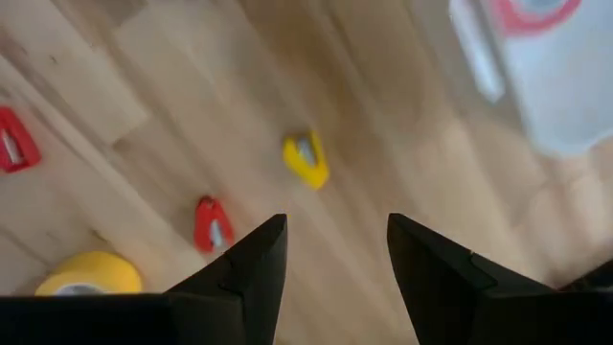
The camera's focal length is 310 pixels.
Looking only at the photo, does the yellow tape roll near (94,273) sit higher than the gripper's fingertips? No.
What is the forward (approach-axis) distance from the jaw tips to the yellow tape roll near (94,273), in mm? Around 82 mm forward.
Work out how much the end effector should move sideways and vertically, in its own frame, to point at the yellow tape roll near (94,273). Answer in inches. Go 6.5 in to the left and 3.4 in down.
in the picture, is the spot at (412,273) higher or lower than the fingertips The spot at (412,273) is lower in the picture.
